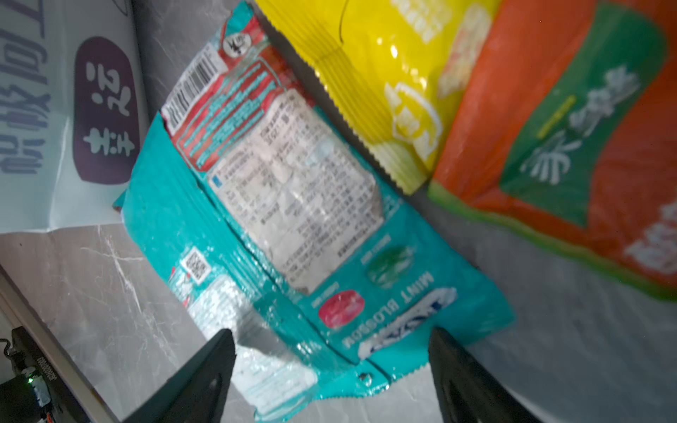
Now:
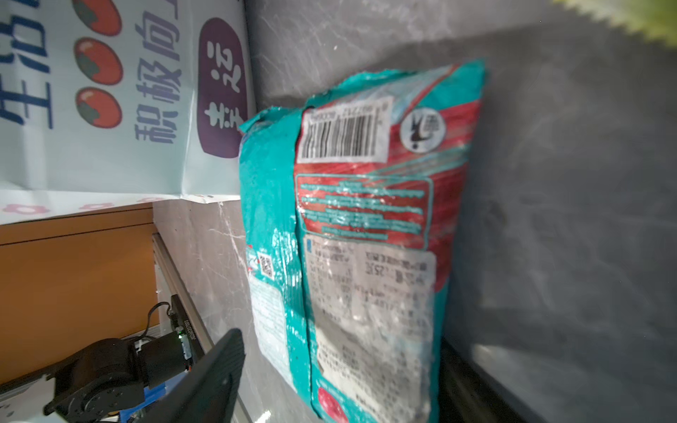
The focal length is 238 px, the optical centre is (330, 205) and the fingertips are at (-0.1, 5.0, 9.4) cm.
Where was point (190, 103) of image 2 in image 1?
[63, 130]
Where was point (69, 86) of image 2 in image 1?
out of view
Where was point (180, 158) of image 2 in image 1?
[48, 189]
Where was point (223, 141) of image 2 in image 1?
[108, 167]
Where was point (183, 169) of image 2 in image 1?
[52, 201]
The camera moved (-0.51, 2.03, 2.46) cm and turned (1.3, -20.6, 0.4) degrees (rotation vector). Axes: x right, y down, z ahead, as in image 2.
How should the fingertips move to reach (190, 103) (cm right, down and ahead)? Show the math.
Same point in image 1: (63, 130)
Lens distortion: small
With the camera's turn undone = (63, 130) rotated by (-1.3, 20.6, -0.4) degrees = (206, 155)
Shift in y = 155 - 103 = 52 px
Pixels from centre = 155 - 205 = -50 px
Depth = (focal length · move down - pixels from centre · move ahead) / shift = (238 · 2.03 - (-50) · 2.46) / 52 = (483.14 - (-123)) / 52 = 606.14 / 52 = 11.7 cm
Right of the camera ≈ -6.9 cm
Down from the camera ≈ -4.7 cm
Offset = (right, down, depth) - fingertips = (-6.9, -4.7, 11.7) - (-0.1, 5.0, 9.4) = (-6.8, -9.7, 2.3) cm
Is that point where the fingertips would close? no
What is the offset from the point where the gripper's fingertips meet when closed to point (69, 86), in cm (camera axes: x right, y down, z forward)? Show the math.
Same point in image 1: out of view, so can't triangulate
Depth ≈ 9.1 cm
Right of the camera ≈ -10.0 cm
Down from the camera ≈ -4.3 cm
Offset = (right, down, depth) - fingertips = (-10.0, -4.3, 9.1) - (-0.1, 5.0, 9.4) = (-9.9, -9.3, -0.3) cm
Is that point where the fingertips would close? no
